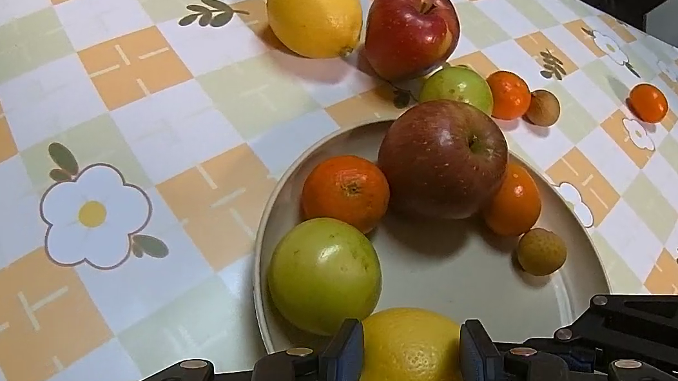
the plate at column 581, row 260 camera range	0.278 m
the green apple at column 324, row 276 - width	0.046 m
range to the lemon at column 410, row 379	0.152 m
